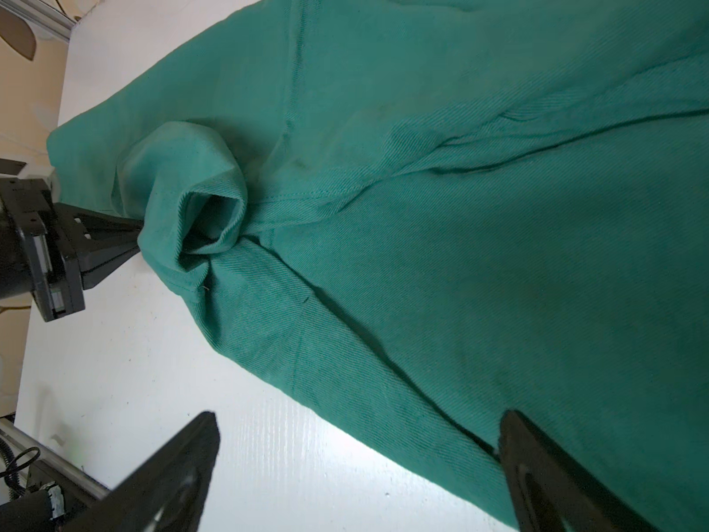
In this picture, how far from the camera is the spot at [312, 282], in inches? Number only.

8.9

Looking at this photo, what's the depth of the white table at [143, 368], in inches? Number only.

13.3

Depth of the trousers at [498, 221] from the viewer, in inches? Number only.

6.6

